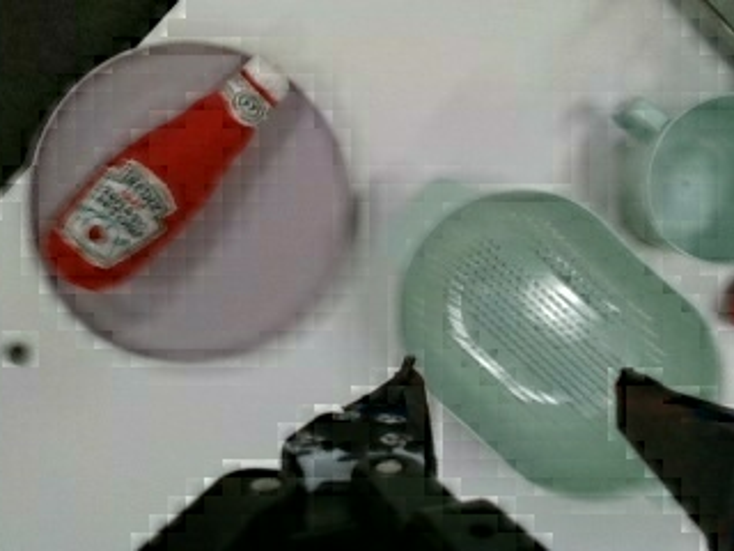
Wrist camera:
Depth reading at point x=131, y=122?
Around 542 millimeters.
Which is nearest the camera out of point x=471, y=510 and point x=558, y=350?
It's point x=471, y=510.
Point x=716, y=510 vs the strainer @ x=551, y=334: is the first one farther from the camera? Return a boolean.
false
